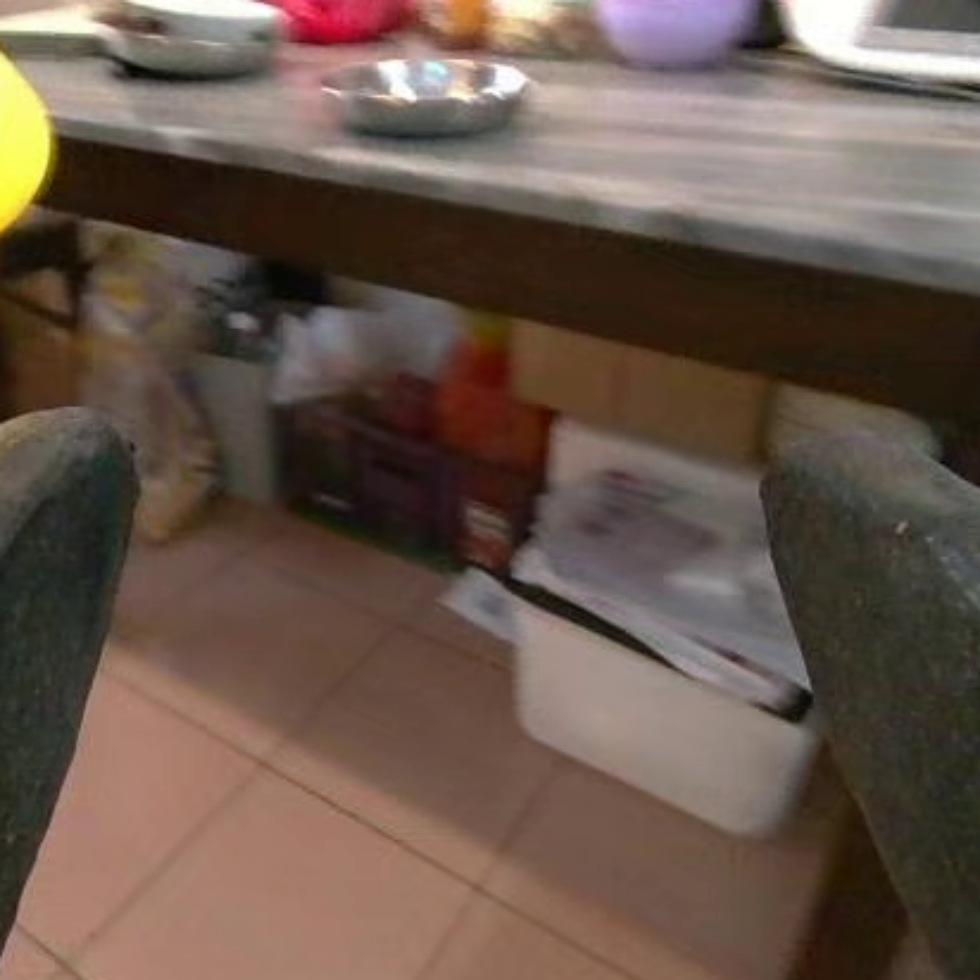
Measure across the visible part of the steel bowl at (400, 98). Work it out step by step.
Physical size ~ 13.2 cm
Opposite edges: (329, 98), (522, 98)
Apparent size = 522 - 329 = 193 px
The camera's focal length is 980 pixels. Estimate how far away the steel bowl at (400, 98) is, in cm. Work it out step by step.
Distance = focal length * physical size / apparent size = 980 * 13.2 / 193 = 67.0 cm
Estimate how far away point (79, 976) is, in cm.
90.6
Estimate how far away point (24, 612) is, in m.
0.072
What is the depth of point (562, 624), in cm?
100.5
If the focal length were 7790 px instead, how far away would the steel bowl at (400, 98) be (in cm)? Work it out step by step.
Distance = focal length * physical size / apparent size = 7790 * 13.2 / 193 = 532.8 cm
